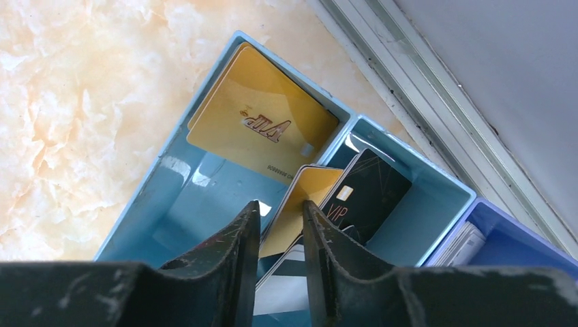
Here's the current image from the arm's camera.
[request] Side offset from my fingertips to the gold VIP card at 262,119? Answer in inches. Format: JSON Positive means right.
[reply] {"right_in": -0.4}
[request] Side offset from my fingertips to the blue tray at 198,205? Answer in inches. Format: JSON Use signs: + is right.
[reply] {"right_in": -2.6}
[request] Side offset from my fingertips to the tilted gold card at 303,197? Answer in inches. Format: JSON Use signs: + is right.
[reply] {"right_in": 0.4}
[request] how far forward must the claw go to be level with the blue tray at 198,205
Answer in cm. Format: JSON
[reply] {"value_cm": 4.5}
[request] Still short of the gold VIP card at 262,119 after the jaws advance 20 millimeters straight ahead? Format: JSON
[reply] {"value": true}
